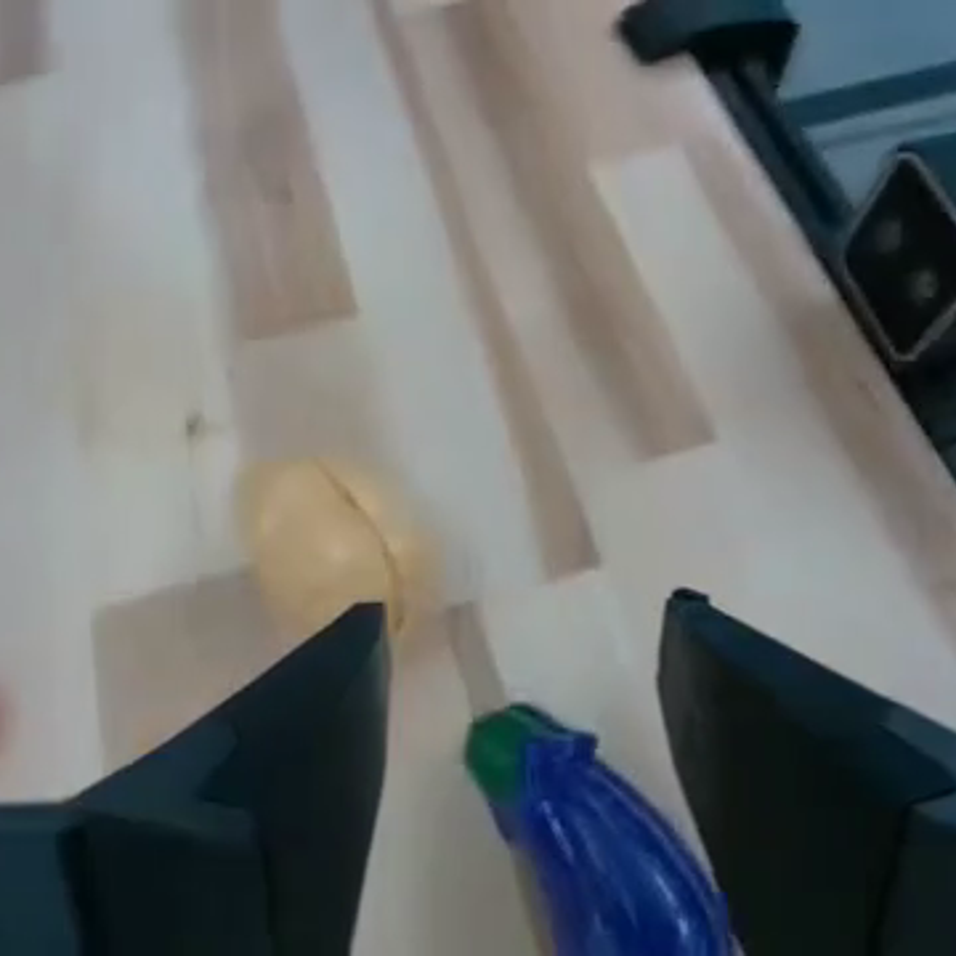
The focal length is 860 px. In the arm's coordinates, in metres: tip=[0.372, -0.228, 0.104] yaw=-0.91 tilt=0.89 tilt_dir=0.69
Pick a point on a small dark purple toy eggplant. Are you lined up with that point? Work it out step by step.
Small dark purple toy eggplant: at (604, 829)
Where the gripper would land, going straight down: (502, 787)
Offset right in the picture: about 0.020 m
Offset up in the picture: about -0.010 m
Picture right, in the arm's axes = (cos(yaw), sin(yaw)) = (cos(-0.91), sin(-0.91)) = (0.614, -0.790)
Picture up, in the arm's axes = (-sin(yaw), cos(yaw)) = (0.790, 0.614)
Move = offset right * picture right + offset up * picture up = 0.020 * (0.614, -0.790) + (-0.010) * (0.790, 0.614) = (0.004, -0.022) m
Target = tip + move = (0.372, -0.228) + (0.004, -0.022) = (0.376, -0.250) m
Distance to move = sqrt(0.004^2 + (-0.022)^2) = 0.022 m
Lined up (within 0.02 m)? 0.022 >= 0.02, so no
